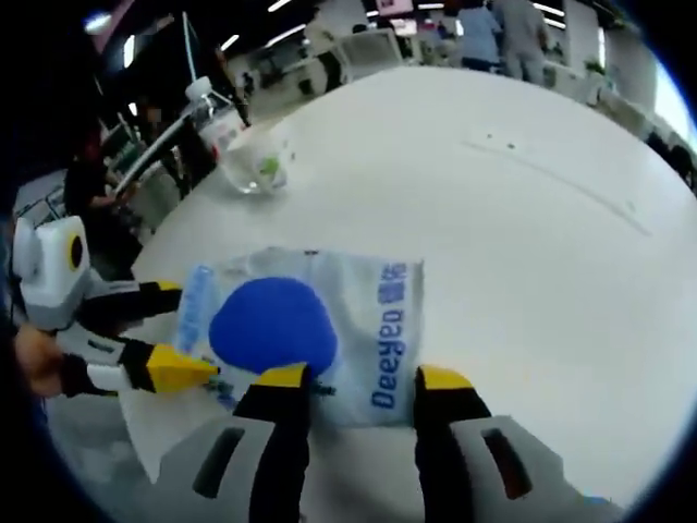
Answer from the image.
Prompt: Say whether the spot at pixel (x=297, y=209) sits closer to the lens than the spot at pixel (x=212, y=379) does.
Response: Nope.

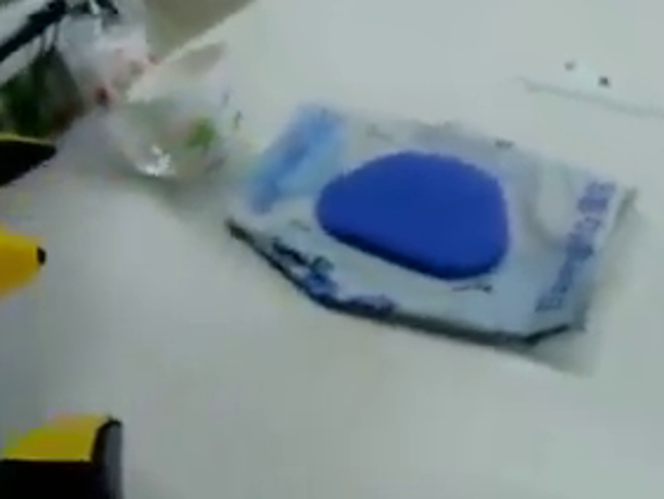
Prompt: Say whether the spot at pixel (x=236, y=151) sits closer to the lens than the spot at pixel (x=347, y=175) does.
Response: Nope.

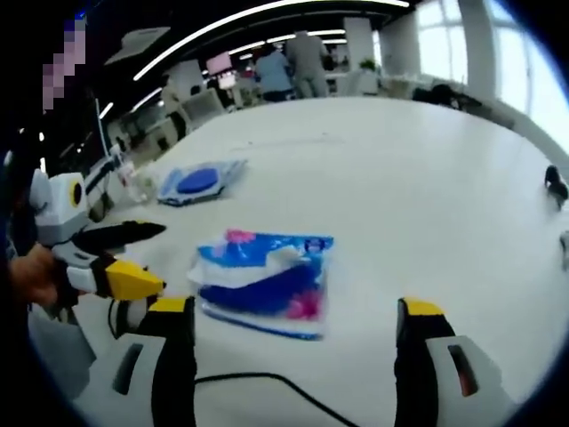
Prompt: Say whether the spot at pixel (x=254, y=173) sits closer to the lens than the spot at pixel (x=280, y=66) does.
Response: Yep.

